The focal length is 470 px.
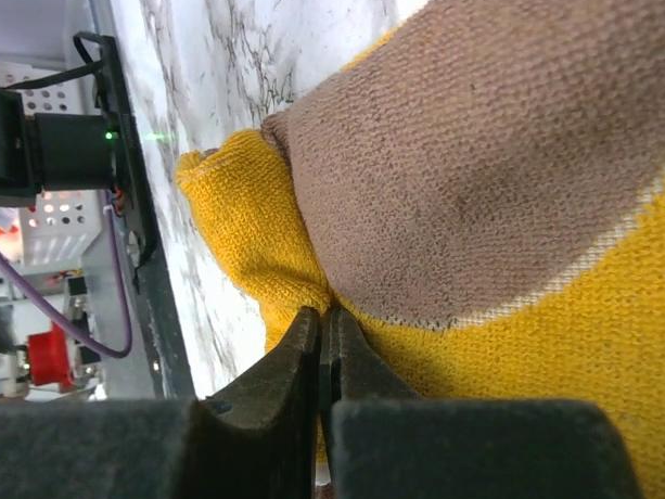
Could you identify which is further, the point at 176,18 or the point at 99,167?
the point at 99,167

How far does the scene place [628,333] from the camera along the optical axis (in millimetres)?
73

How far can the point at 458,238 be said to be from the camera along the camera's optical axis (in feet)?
0.310

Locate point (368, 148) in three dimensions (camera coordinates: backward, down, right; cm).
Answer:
(-10.1, -2.2, 0.8)

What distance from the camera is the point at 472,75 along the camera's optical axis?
7.6 cm

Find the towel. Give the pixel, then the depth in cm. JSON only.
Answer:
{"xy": [537, 188], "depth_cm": 7.8}

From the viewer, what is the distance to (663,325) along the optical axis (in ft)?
0.226

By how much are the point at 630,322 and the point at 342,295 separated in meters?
0.077

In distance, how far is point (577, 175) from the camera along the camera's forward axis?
0.073 metres

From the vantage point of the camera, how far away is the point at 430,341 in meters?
0.111

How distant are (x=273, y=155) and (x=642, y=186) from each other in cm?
9.7

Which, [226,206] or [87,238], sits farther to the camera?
[87,238]

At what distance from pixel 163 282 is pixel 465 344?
1.020 ft

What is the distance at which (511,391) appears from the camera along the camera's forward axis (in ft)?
0.307

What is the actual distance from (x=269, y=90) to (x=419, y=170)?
11.6cm

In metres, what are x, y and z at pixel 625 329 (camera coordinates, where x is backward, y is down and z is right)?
(-0.074, 0.013, 0.047)

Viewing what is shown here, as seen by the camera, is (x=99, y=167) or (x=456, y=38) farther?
(x=99, y=167)

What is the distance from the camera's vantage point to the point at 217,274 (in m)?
0.263
